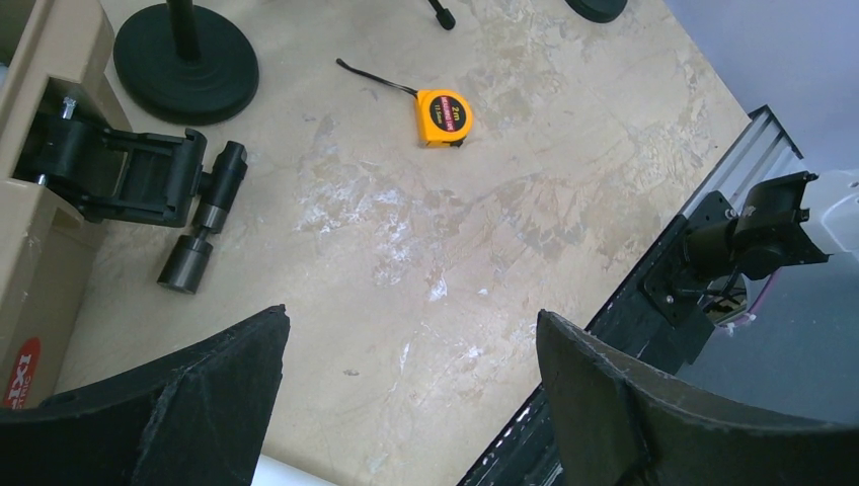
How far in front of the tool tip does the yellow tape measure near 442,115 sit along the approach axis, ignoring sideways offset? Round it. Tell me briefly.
31cm more.
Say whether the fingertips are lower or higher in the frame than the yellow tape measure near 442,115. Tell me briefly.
In the frame, the fingertips appear lower than the yellow tape measure near 442,115.
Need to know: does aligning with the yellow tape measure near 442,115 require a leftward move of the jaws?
No.
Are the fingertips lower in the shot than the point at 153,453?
No.
